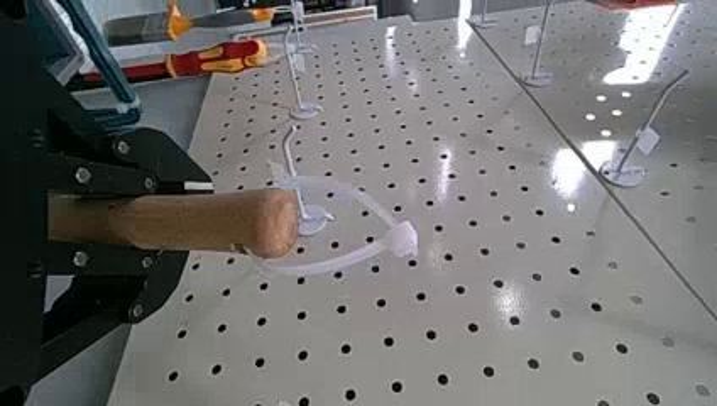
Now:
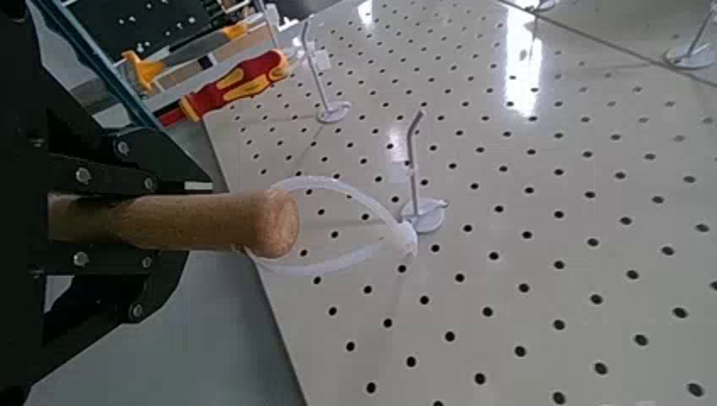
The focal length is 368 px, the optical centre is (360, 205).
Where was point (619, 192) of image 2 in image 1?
[474, 264]
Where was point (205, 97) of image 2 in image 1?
[186, 61]
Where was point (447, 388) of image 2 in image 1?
[233, 359]
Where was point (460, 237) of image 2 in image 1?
[325, 250]
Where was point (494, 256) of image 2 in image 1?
[340, 275]
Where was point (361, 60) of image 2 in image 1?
[357, 74]
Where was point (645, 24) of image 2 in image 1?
[607, 130]
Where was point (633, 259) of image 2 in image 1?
[442, 323]
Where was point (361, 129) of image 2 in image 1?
[315, 133]
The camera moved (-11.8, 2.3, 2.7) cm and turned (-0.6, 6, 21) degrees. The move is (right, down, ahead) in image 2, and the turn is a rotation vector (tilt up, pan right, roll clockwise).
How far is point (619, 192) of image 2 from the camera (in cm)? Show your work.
Same point in image 1: (474, 264)
Lens distortion: small
Corrected for the turn = (474, 264) rotated by (0.6, -6, -21) degrees = (446, 222)
Disparity in x = 446 - 619 = -173 px
Pixels from centre = 446 - 360 = 86 px
Depth = (focal length * move right - pixels from centre * move ahead) / disparity = (368 * (-11.8) - 86 * 2.7) / (-173) = (-4342.4 - 232.2) / (-173) = -4574.6 / (-173) = 26.4 cm
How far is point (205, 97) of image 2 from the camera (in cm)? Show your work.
Same point in image 1: (186, 61)
Lens distortion: small
Corrected for the turn = (186, 61) rotated by (0.6, -6, -21) degrees = (91, 131)
Disparity in x = 91 - 205 = -114 px
Pixels from centre = 91 - 360 = -269 px
Depth = (focal length * move right - pixels from centre * move ahead) / disparity = (368 * (-11.8) - (-269) * 2.7) / (-114) = (-4342.4 - (-726.3)) / (-114) = -3616.1 / (-114) = 31.7 cm
